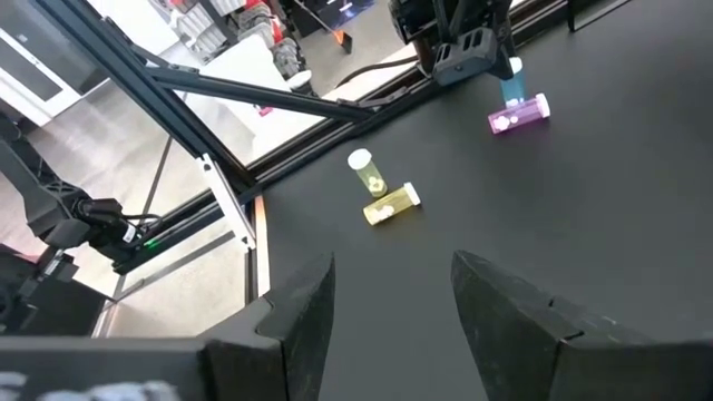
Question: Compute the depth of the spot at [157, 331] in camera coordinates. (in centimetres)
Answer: Approx. 176.3 cm

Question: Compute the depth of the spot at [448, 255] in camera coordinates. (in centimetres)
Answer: Approx. 35.4 cm

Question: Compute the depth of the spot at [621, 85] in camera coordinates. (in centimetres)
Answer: Approx. 38.9 cm

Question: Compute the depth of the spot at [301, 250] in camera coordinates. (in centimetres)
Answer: Approx. 45.6 cm

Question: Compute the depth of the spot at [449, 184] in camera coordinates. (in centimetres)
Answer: Approx. 41.1 cm

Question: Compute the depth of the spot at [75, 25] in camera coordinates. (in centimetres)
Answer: Approx. 38.0 cm

